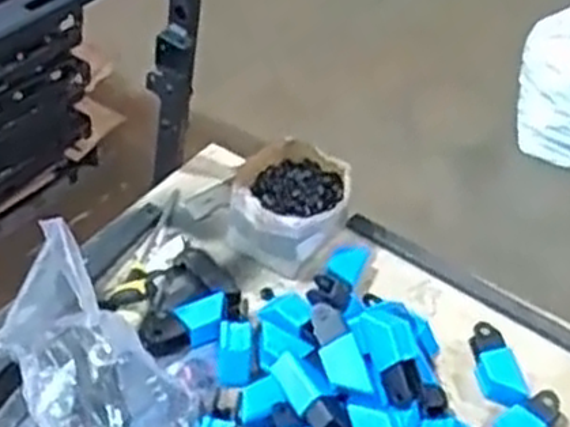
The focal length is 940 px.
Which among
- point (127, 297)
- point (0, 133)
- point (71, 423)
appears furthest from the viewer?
point (0, 133)

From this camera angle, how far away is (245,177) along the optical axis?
1.006m

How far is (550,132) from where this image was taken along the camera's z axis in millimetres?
2466

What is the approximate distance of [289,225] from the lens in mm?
925

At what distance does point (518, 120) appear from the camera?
2503 millimetres

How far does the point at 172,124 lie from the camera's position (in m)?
1.042

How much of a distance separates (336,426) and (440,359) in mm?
183

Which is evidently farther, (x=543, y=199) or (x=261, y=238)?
(x=543, y=199)

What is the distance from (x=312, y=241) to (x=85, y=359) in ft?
0.821

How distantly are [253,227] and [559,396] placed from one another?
0.334 m

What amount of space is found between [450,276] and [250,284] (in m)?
0.212

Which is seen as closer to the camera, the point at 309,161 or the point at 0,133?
the point at 309,161

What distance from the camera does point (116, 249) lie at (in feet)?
3.240

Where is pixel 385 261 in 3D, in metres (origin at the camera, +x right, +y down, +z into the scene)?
(0.108, 0.052, 1.011)

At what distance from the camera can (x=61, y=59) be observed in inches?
74.63

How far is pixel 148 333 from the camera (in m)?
0.885

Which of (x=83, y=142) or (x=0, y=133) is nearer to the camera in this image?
(x=0, y=133)

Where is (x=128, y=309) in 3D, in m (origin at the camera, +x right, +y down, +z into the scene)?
(-0.150, 0.092, 0.902)

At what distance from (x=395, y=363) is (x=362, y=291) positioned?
0.173 m

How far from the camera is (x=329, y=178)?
101.3cm

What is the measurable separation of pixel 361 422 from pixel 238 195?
29.3 centimetres

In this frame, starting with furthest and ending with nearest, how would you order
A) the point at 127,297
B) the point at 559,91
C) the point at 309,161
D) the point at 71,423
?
the point at 559,91
the point at 309,161
the point at 127,297
the point at 71,423

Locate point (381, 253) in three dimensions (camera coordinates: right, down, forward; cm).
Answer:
(10.4, 4.3, 101.4)
